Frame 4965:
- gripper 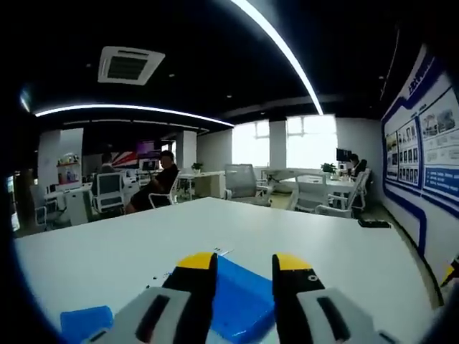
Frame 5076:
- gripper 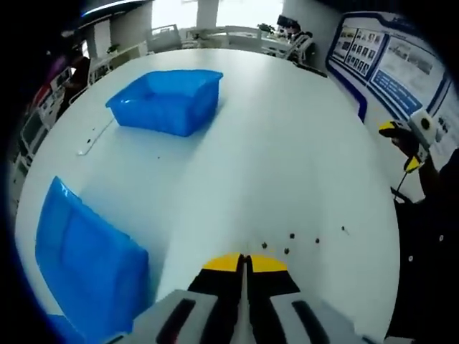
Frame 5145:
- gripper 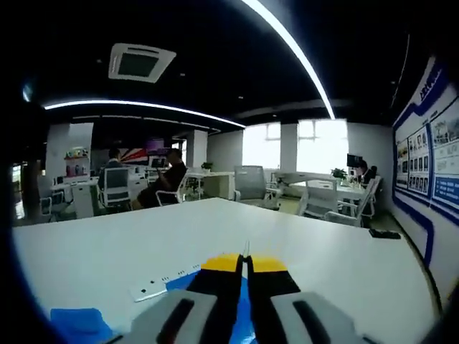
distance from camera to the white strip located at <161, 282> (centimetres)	24
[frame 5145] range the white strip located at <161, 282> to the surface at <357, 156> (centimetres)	457
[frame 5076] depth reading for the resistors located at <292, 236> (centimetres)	14
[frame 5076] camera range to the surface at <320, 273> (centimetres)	12
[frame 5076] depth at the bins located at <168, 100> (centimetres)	13
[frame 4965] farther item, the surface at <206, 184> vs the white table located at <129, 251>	surface at <206, 184>
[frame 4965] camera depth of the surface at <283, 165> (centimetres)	452
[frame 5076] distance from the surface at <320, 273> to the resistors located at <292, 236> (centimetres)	5
